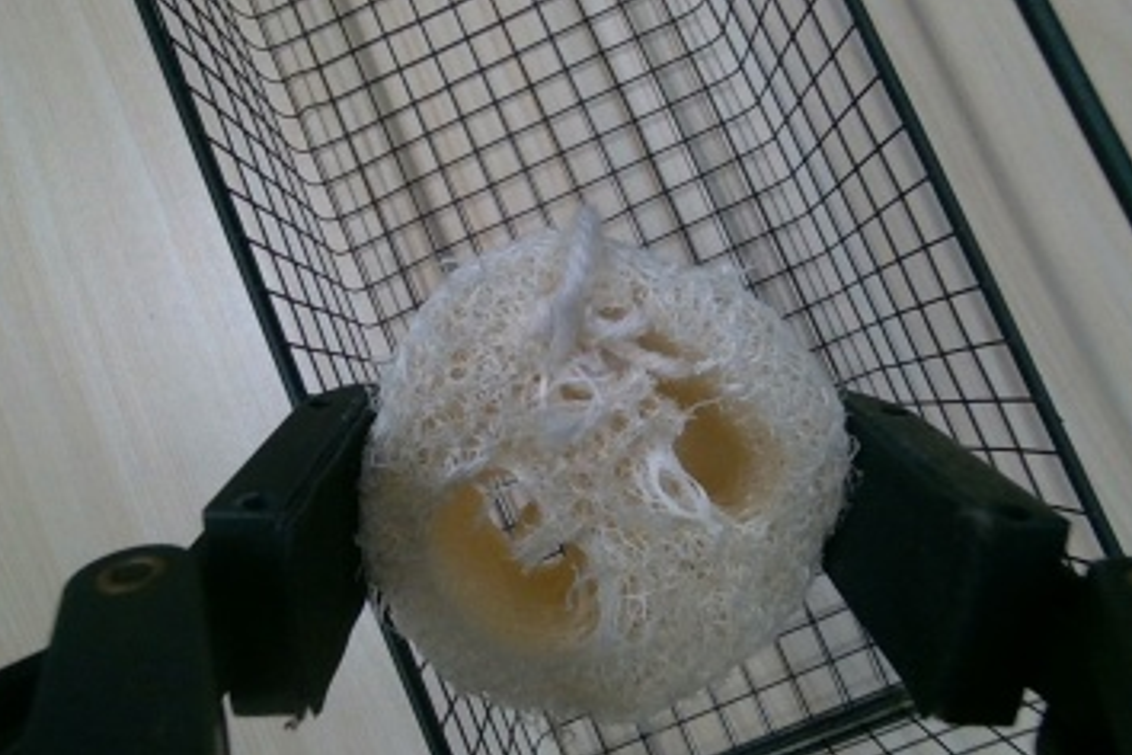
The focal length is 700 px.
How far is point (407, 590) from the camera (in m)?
0.08
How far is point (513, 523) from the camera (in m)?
0.08
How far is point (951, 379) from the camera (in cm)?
21.5
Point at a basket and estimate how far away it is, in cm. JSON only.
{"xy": [410, 126], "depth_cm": 23.4}
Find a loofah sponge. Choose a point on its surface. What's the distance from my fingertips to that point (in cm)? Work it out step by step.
Where the fingertips would meet: at (581, 417), depth: about 11.2 cm
Loofah sponge: at (605, 468), depth: about 7.3 cm
Ahead = object depth - fingertip depth = 7.3 - 11.2 = -3.9 cm
Right of the fingertips: about 0.0 cm
Down from the fingertips: about 0.3 cm
Straight-line distance = sqrt(ahead^2 + right^2 + down^2) = sqrt((-3.9)^2 + 0.0^2 + 0.3^2) = 3.9 cm
